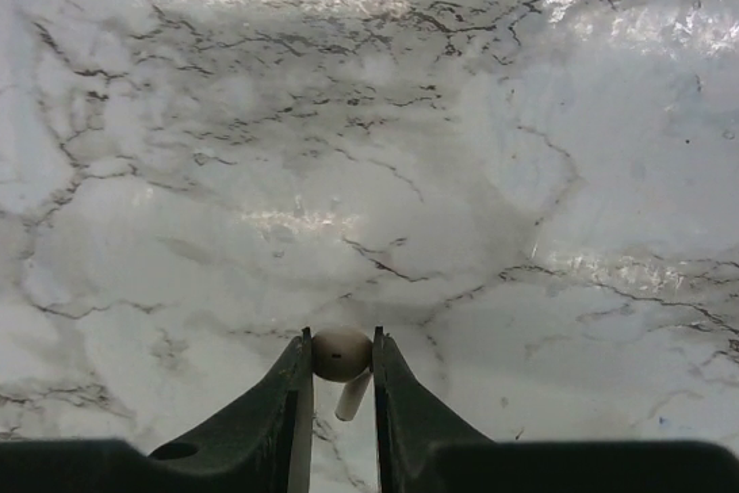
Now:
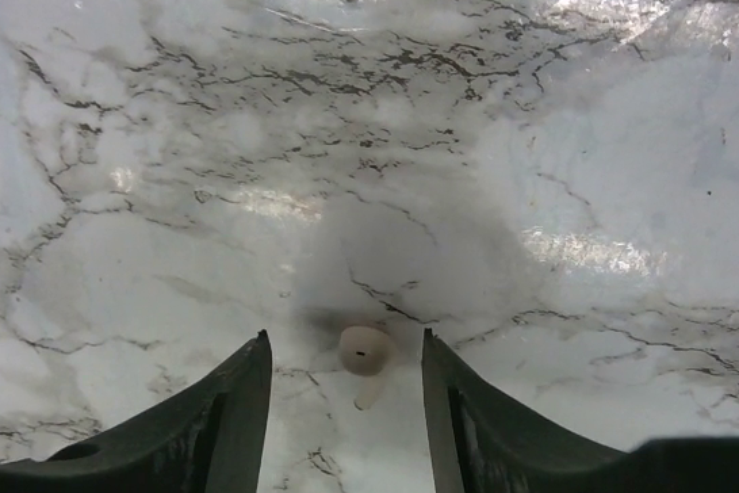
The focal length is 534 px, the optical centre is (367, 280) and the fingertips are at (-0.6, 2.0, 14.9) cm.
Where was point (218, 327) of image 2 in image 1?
[216, 288]
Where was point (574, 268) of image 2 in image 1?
[558, 222]
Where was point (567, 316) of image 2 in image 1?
[553, 271]
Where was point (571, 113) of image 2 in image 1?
[548, 65]
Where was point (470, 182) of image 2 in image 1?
[453, 137]
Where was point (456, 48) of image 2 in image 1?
[436, 5]
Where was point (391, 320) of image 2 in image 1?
[381, 278]
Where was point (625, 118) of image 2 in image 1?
[601, 68]
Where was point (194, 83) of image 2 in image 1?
[192, 48]
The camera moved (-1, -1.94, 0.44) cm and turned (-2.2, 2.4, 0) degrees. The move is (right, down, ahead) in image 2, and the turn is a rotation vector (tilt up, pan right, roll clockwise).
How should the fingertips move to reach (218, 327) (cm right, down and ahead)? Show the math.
Match in image 1: (216, 288)
Lens distortion: small
Corrected for the turn = (216, 288) rotated by (2.2, -2.4, 0) degrees = (192, 267)
Parallax in y = 267 - 327 = -60 px
Pixels from centre = 267 - 280 = -13 px
Depth = (focal length * move down - pixels from centre * move ahead) / parallax = (534 * (-1.94) - (-13) * 0.44) / (-60) = (-1035.96 - (-5.72)) / (-60) = -1030.24 / (-60) = 17.2 cm
Right of the camera = (x - centre x) * depth / focal length = (218 - 367) * 17.2 / 534 = -4.8 cm
Down from the camera = (y - centre y) * depth / focal length = (327 - 280) * 17.2 / 534 = 1.5 cm
Offset = (right, down, depth) - fingertips = (-4.8, 1.5, 17.2) - (-0.6, 2.0, 14.9) = (-4.2, -0.5, 2.3) cm
Between the fingers? no
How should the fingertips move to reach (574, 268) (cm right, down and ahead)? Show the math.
Match in image 1: (558, 222)
Lens distortion: small
Corrected for the turn = (558, 222) rotated by (2.2, -2.4, 0) degrees = (534, 202)
Parallax in y = 202 - 268 = -66 px
Pixels from centre = 202 - 280 = -78 px
Depth = (focal length * move down - pixels from centre * move ahead) / parallax = (534 * (-1.94) - (-78) * 0.44) / (-66) = (-1035.96 - (-34.32)) / (-66) = -1001.64 / (-66) = 15.2 cm
Right of the camera = (x - centre x) * depth / focal length = (574 - 367) * 15.2 / 534 = 5.9 cm
Down from the camera = (y - centre y) * depth / focal length = (268 - 280) * 15.2 / 534 = -0.3 cm
Offset = (right, down, depth) - fingertips = (5.9, -0.3, 15.2) - (-0.6, 2.0, 14.9) = (6.5, -2.3, 0.3) cm
Between the fingers? no
